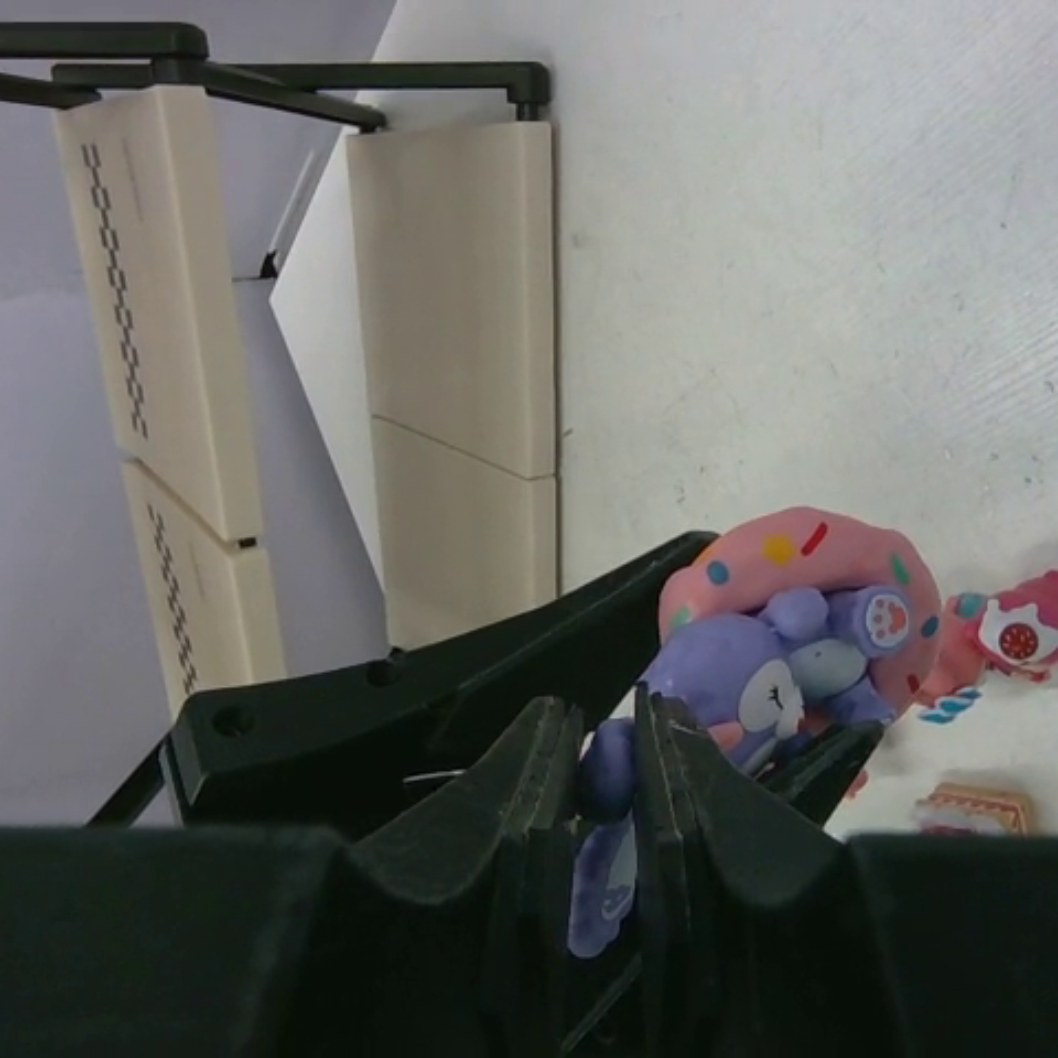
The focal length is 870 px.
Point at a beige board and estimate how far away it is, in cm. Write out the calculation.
Location: (139, 148)
Edges: (129, 96), (199, 516)
Apparent size = √((199 − 129)² + (516 − 96)²) = 426 px
Real size ≈ 22.2 cm
Depth = focal length × real size / apparent size = 870 × 22.2 / 426 = 45.3 cm
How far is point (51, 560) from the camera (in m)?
0.803
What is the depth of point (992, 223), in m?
0.347
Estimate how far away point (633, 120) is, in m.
0.485
